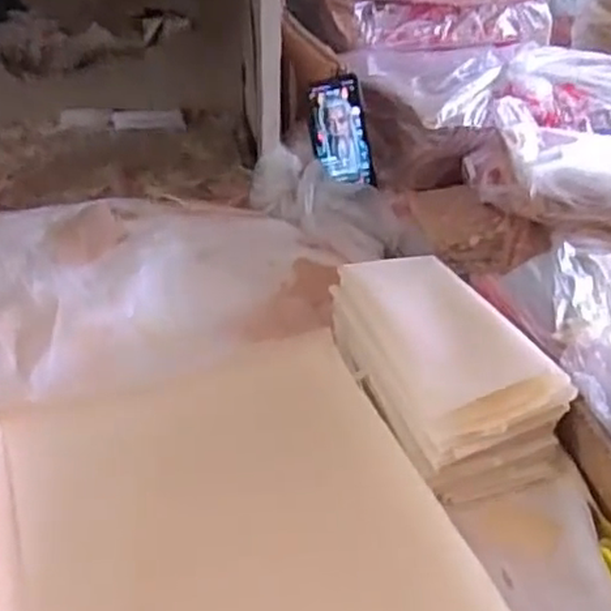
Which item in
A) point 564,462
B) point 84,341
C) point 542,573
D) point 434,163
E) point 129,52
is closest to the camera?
point 542,573

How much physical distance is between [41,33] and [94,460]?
1321 mm

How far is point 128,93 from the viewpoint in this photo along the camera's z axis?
4.368 feet

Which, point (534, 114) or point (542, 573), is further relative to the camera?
point (534, 114)

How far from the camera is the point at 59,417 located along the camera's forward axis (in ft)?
2.19

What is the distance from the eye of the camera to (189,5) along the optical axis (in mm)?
1275

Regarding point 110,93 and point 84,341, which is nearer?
point 84,341

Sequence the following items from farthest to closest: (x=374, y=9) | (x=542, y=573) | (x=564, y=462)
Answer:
1. (x=374, y=9)
2. (x=564, y=462)
3. (x=542, y=573)

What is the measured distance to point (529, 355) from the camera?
1.952ft

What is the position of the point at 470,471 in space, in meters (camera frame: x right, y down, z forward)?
(0.139, 0.141, 0.616)

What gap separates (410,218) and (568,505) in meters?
0.44

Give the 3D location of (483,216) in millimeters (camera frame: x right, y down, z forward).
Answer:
(225, -112, 941)

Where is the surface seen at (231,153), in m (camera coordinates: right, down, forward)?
(-0.124, -0.255, 1.269)

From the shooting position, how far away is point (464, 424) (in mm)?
590

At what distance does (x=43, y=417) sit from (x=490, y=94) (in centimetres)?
70.5

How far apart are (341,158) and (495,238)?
9.46 inches

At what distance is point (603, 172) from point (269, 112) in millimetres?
409

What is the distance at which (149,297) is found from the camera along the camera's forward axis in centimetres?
81.8

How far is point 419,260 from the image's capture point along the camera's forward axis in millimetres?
786

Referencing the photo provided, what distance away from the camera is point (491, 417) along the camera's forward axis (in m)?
0.59

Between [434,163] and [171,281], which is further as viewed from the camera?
[434,163]

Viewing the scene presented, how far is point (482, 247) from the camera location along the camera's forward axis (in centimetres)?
88.3

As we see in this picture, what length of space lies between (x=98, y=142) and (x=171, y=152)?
12.8cm
